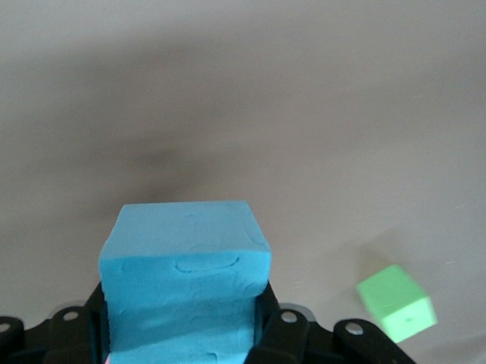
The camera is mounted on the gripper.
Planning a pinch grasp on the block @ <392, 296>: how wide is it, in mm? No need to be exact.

69 millimeters

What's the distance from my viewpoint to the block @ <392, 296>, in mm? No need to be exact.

444 millimeters

